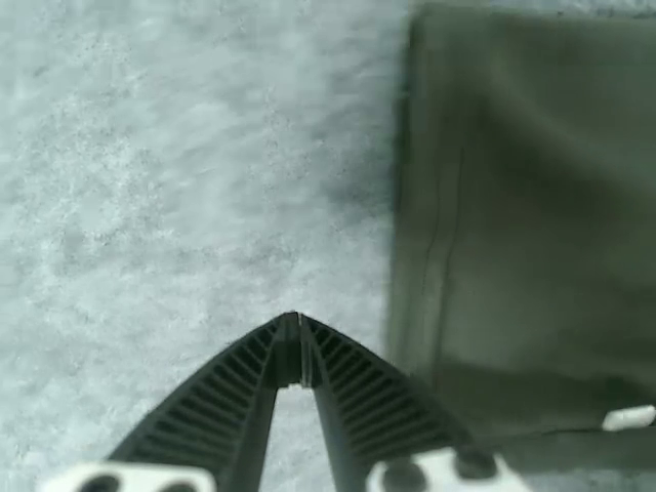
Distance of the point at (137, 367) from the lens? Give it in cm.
Approximately 18.2 cm
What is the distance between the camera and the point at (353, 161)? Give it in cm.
Approximately 16.2 cm
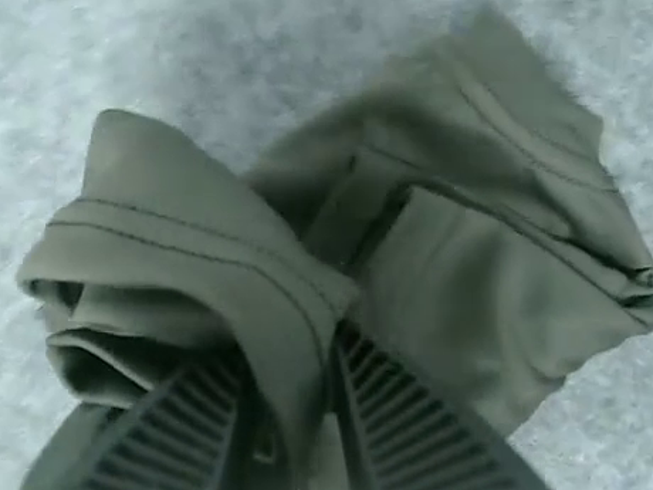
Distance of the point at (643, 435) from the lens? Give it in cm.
Approximately 22.6 cm
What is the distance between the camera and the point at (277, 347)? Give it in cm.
Approximately 11.5 cm
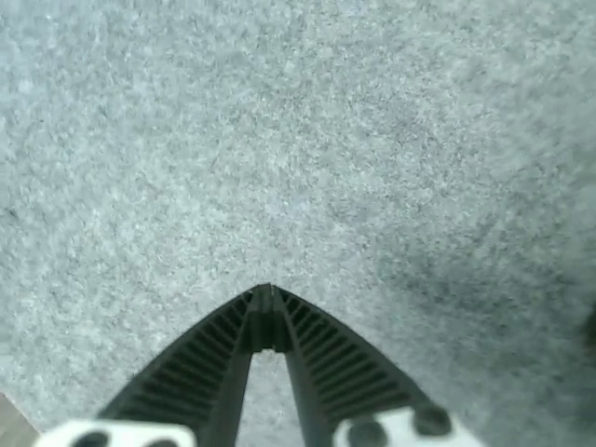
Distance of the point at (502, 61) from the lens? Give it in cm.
Approximately 22.2 cm
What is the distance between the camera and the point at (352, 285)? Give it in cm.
Approximately 21.9 cm
